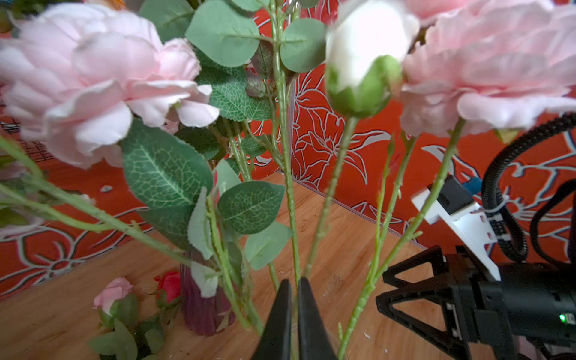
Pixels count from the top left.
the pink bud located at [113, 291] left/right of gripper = left
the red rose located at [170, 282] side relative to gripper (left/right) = left
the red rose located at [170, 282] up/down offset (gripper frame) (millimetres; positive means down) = 256
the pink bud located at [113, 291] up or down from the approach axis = down
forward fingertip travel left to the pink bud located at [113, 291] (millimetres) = 172
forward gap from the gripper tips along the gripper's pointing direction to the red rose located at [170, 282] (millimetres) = 196
